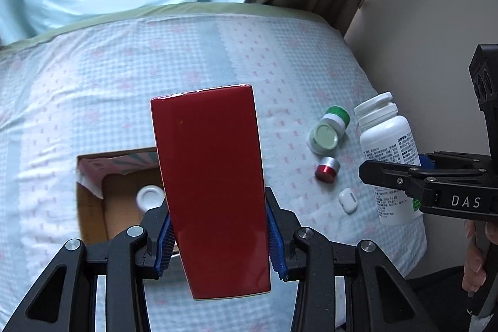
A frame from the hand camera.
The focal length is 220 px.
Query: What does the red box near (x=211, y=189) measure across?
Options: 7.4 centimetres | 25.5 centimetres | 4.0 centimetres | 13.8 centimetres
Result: 4.0 centimetres
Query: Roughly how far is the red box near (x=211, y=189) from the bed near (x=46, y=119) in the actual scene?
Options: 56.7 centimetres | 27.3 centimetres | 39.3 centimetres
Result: 56.7 centimetres
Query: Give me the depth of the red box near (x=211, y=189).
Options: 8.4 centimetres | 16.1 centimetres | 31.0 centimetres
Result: 8.4 centimetres
